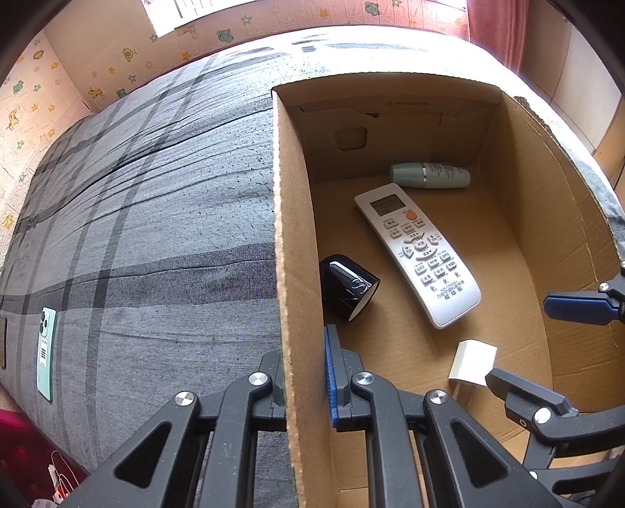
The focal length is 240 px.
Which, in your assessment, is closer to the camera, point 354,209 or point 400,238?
point 400,238

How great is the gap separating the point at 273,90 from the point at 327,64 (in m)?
0.372

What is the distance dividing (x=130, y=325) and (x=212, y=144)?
26.7 cm

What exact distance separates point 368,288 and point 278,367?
85 mm

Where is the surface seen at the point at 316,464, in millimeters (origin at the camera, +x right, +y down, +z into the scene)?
(3, 69, 65)

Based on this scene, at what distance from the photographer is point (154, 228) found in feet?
0.826

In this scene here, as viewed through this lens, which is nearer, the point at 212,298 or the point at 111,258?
the point at 212,298

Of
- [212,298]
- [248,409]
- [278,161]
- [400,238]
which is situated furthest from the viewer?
[212,298]

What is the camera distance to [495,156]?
0.172 m

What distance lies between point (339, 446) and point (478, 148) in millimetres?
313

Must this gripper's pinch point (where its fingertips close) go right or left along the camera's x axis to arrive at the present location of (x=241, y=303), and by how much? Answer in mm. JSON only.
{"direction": "left", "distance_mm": 55}

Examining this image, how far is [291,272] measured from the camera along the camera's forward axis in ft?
0.277

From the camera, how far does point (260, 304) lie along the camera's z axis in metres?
0.190

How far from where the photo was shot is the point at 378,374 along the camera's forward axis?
0.514ft

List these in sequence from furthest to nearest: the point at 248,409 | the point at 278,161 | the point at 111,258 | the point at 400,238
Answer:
the point at 111,258 > the point at 400,238 > the point at 278,161 > the point at 248,409

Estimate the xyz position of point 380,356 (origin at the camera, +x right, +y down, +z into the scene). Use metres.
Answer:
(0.053, 0.062, 0.162)

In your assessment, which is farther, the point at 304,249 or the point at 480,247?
the point at 480,247

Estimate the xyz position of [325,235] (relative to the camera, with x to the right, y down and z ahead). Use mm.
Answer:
(15, -30, 207)

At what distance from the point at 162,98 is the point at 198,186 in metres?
0.482

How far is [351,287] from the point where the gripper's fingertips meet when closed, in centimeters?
4.4

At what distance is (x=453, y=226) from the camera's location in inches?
7.54

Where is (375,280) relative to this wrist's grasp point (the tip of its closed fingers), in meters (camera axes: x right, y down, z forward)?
(0.045, -0.028, 0.026)

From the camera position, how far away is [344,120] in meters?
0.172

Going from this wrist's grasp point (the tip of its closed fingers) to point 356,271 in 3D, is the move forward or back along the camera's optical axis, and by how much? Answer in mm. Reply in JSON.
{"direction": "forward", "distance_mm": 30}

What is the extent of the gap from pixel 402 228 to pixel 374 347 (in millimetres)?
95

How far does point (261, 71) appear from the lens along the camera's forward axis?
39.2 centimetres

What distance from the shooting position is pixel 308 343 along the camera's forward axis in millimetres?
85
